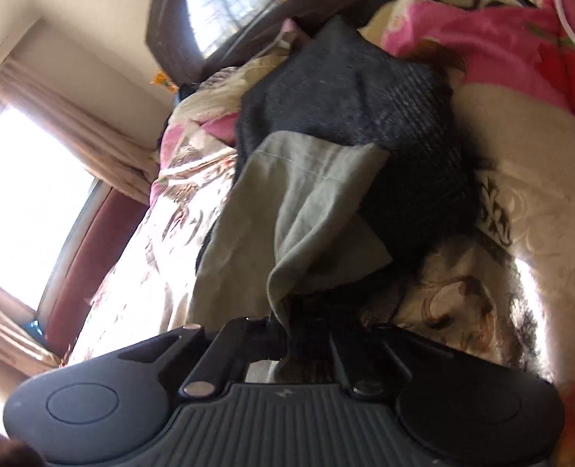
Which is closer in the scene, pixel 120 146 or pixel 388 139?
pixel 388 139

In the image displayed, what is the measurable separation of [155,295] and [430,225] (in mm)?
497

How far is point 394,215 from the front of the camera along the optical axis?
10.6 cm

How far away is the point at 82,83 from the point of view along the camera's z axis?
1.656m

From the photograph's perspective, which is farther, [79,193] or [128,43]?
[79,193]

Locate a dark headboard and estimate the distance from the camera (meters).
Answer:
(226, 20), 0.644 meters

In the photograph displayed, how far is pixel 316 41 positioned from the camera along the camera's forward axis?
0.198m

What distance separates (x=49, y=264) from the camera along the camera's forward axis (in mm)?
1894

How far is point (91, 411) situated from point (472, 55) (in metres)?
0.198

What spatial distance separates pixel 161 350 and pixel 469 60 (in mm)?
183

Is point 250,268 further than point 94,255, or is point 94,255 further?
point 94,255

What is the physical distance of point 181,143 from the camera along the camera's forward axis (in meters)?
0.700

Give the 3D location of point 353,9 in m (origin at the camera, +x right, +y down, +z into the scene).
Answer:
(0.127, -0.428, 0.418)

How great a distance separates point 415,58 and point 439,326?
0.484ft

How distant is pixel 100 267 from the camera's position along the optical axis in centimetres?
190.2

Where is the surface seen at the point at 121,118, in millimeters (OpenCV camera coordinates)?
(-1314, -919, 1881)

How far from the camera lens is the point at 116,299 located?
714 millimetres

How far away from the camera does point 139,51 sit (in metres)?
1.366

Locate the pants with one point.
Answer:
(307, 194)
